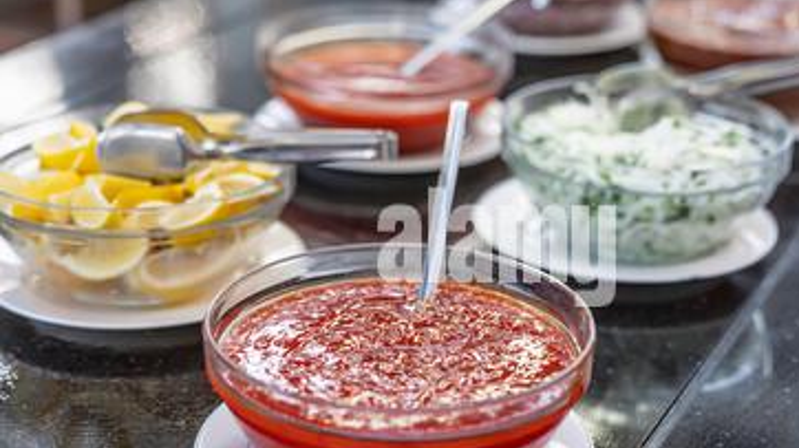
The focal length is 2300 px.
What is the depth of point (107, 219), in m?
1.308
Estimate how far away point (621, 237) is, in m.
1.422
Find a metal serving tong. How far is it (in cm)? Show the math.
Pixel: (199, 142)
Edge pixels: (98, 144), (396, 144)
Apparent size = 396 - 98 = 298 px
Real size ~ 17.7 cm
Distance = focal length * real size / apparent size = 2300 * 17.7 / 298 = 136.6 cm
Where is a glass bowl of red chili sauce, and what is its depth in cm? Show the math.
Pixel: (400, 369)
Edge pixels: (210, 365), (586, 374)
Apparent size = sqrt((586 - 210)**2 + (374 - 365)**2) = 376 px
Real size ~ 18.7 cm
Distance = focal length * real size / apparent size = 2300 * 18.7 / 376 = 114.4 cm
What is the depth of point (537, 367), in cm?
116.3
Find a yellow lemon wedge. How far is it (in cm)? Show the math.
Pixel: (184, 270)
Edge pixels: (131, 283), (237, 257)
Apparent size = sqrt((237 - 131)**2 + (283 - 257)**2) = 109 px
Real size ~ 6.3 cm
Distance = focal length * real size / apparent size = 2300 * 6.3 / 109 = 132.9 cm
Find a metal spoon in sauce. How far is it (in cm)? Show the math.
Pixel: (444, 201)
Edge pixels: (427, 299), (462, 100)
Apparent size = sqrt((462 - 427)**2 + (299 - 100)**2) = 202 px
Real size ~ 10.7 cm
Distance = focal length * real size / apparent size = 2300 * 10.7 / 202 = 121.8 cm
